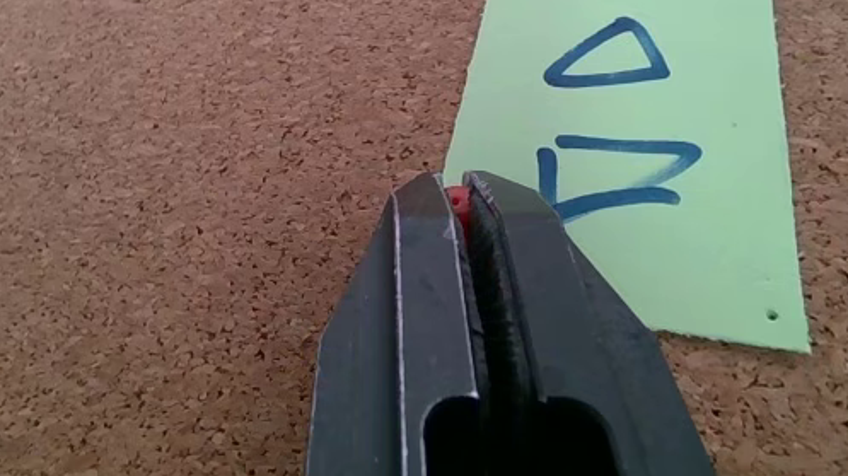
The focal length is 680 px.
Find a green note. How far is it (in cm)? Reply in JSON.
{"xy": [621, 91], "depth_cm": 11.9}
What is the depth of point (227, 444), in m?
0.093
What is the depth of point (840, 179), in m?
0.101
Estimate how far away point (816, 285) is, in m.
0.092
